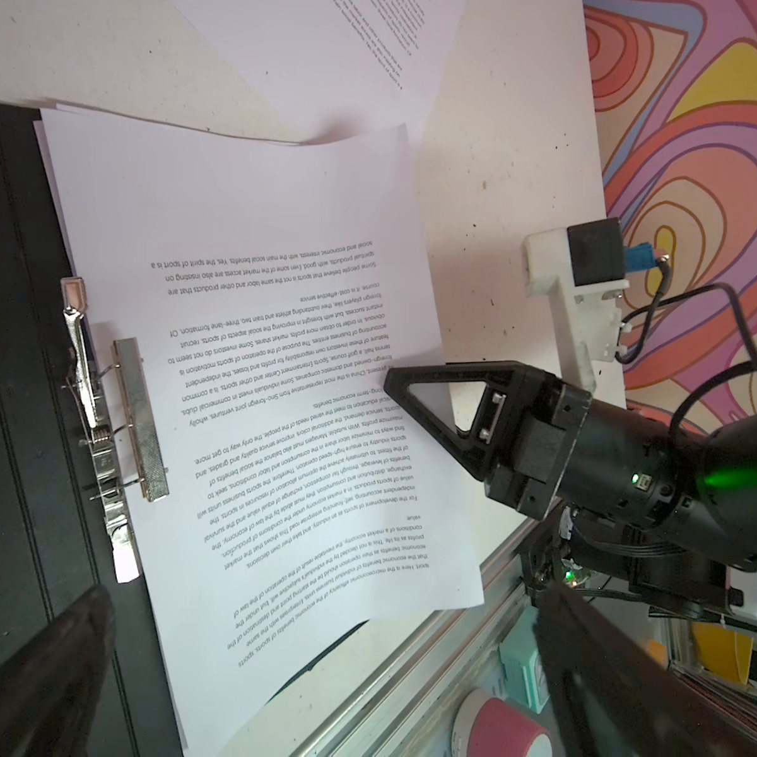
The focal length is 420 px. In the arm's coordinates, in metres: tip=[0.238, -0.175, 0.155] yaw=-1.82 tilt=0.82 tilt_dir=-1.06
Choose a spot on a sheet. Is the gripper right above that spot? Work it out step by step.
Sheet: pixel (250, 256)
Going straight down, the gripper lands at: (137, 499)
Offset right in the picture ~ 0.059 m
Offset up in the picture ~ 0.123 m
Picture right, in the arm's axes = (cos(yaw), sin(yaw)) = (cos(-1.82), sin(-1.82)) = (-0.247, -0.969)
Picture up, in the arm's axes = (-sin(yaw), cos(yaw)) = (0.969, -0.247)
Move = offset right * picture right + offset up * picture up = 0.059 * (-0.247, -0.969) + 0.123 * (0.969, -0.247) = (0.105, -0.088) m
Goal = tip + move = (0.238, -0.175) + (0.105, -0.088) = (0.343, -0.263) m
Distance to move = sqrt(0.105**2 + (-0.088)**2) = 0.137 m
Lined up (within 0.02 m)? 0.137 >= 0.02, so no
